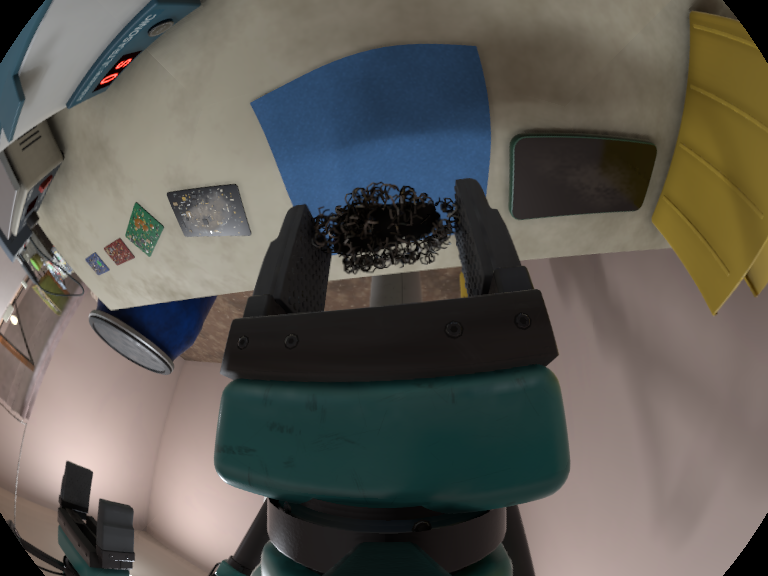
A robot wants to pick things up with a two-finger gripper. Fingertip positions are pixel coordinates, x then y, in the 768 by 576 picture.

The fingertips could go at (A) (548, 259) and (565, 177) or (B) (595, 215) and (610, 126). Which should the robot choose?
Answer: B

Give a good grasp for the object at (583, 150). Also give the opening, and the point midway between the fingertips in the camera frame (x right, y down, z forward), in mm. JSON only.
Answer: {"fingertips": [[579, 218], [596, 122]], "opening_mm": 90, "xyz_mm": [165, -91, 157]}

